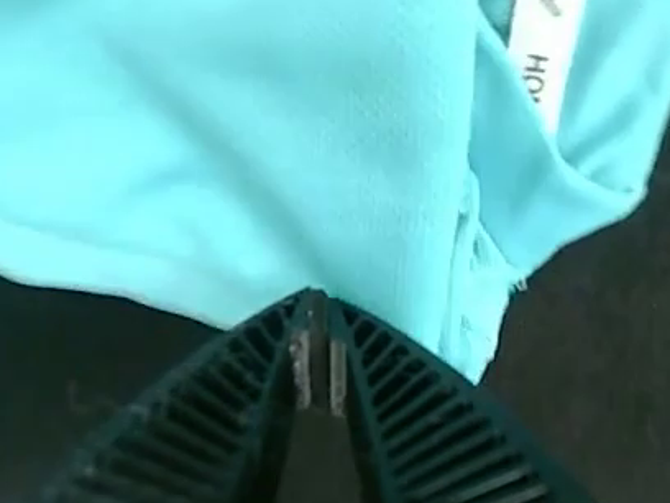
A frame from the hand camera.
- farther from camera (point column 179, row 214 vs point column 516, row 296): point column 516, row 296
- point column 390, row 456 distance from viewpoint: 9.4 cm
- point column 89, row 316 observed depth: 17.2 cm
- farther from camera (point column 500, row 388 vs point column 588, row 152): point column 500, row 388
